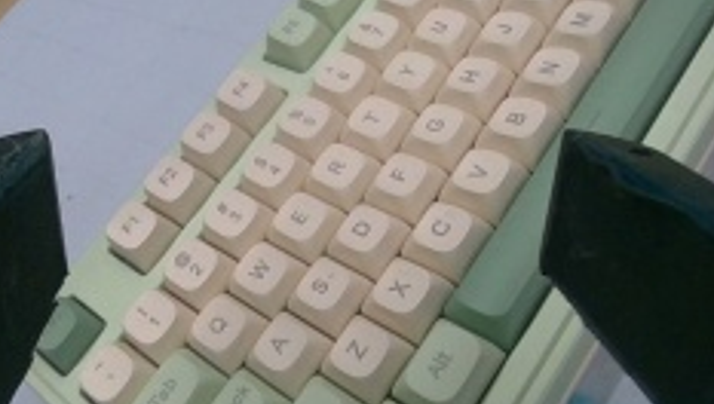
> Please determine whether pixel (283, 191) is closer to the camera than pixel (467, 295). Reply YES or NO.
NO
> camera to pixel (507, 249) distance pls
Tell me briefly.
Somewhere near 16.8 centimeters.
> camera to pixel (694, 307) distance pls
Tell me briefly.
Pixel (694, 307) sits about 8.1 centimeters away.
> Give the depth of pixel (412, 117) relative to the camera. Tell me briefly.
20.1 centimeters or so.
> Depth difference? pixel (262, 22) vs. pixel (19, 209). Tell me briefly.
By about 21.0 centimeters.
